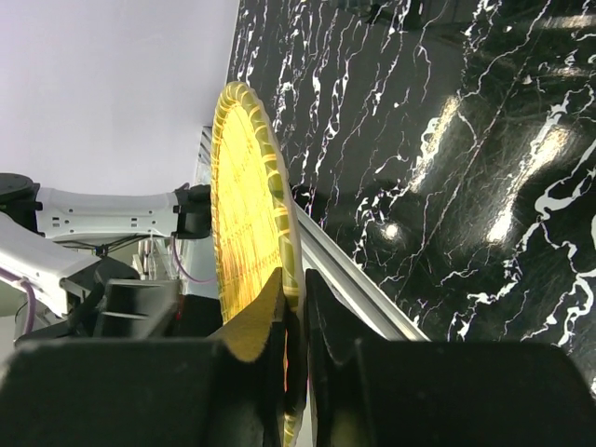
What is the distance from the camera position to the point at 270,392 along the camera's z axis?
7.8cm

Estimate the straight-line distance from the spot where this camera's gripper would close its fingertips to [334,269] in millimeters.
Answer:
366

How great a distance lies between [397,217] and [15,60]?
73.0 cm

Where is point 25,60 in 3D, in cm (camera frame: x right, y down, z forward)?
(-50.4, -30.4, 65.9)

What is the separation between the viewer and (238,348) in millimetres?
70

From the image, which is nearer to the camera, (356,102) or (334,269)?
(356,102)

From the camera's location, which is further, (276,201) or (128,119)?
(128,119)

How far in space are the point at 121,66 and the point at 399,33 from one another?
0.597 metres

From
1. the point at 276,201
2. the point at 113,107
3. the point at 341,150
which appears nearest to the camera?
the point at 276,201

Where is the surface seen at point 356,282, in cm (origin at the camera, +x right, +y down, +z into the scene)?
(7.1, 7.2, 47.6)

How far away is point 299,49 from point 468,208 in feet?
1.192

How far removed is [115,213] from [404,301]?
43.5cm

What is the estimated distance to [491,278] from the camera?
1.068 feet

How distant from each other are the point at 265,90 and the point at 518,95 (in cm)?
43.6

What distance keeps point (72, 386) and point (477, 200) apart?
353 mm

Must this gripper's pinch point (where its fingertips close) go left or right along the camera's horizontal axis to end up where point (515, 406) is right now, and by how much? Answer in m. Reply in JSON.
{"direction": "right", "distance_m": 0.020}

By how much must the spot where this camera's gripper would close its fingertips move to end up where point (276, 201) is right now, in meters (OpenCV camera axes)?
(-0.007, -0.028, -0.027)

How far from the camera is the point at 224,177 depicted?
0.233 meters

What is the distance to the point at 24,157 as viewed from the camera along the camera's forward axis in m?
0.746

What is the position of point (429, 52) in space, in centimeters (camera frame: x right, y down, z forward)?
(12.9, -17.6, 36.4)

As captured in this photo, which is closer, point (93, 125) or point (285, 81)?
point (285, 81)

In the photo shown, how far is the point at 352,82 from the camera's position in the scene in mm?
458

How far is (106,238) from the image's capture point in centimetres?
59.1

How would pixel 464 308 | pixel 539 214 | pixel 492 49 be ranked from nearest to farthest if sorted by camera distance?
pixel 539 214
pixel 492 49
pixel 464 308

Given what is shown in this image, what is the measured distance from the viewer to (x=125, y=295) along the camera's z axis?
0.259 m

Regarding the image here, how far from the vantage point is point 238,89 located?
0.568 feet

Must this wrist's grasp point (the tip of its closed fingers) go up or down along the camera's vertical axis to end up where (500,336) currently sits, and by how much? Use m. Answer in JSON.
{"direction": "down", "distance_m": 0.078}
